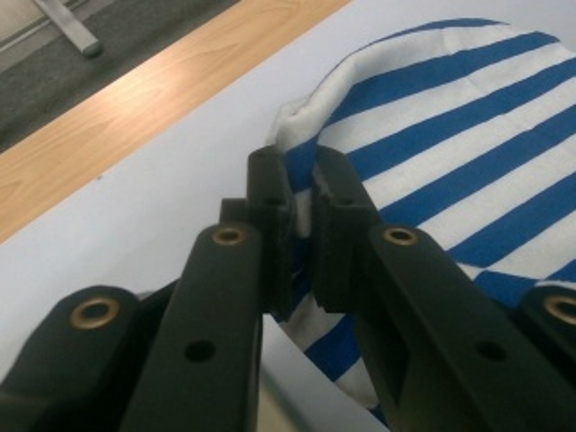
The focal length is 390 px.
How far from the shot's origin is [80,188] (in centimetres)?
30.5

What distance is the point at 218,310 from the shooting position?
5.7 cm

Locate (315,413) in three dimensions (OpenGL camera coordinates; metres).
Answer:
(0.015, -0.106, -0.211)

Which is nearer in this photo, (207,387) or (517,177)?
(207,387)

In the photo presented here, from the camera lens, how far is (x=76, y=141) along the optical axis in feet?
1.072

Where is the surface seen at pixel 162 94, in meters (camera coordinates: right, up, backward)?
(-0.113, 0.109, -0.345)

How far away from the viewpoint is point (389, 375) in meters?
0.067

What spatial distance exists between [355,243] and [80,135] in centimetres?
32.5

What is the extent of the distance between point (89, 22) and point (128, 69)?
317mm

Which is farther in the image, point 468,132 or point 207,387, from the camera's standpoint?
point 468,132

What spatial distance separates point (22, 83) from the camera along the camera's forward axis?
124.2 cm

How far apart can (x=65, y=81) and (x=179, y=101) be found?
1148 millimetres

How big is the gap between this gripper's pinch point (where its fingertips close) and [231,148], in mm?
194

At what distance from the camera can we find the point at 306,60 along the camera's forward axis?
0.328 metres

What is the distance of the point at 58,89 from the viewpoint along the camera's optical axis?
4.014ft

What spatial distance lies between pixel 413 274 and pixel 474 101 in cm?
7.7

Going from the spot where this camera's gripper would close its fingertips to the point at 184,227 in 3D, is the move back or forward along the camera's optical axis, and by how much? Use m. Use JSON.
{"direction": "forward", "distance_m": 0.155}

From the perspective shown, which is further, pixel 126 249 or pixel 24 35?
pixel 24 35

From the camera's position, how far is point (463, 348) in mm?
51

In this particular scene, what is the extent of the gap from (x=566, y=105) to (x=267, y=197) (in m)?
0.095

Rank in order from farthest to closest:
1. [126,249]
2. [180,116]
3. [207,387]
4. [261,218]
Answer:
[180,116], [126,249], [261,218], [207,387]

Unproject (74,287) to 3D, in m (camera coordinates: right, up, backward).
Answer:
(-0.139, -0.046, -0.246)

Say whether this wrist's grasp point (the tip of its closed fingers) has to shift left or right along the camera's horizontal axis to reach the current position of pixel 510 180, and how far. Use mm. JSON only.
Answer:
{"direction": "right", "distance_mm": 58}

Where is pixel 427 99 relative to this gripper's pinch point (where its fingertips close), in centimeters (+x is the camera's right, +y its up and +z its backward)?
(4.2, 2.9, -0.8)

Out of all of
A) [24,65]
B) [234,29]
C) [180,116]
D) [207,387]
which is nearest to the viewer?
[207,387]

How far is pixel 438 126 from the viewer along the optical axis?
0.366ft
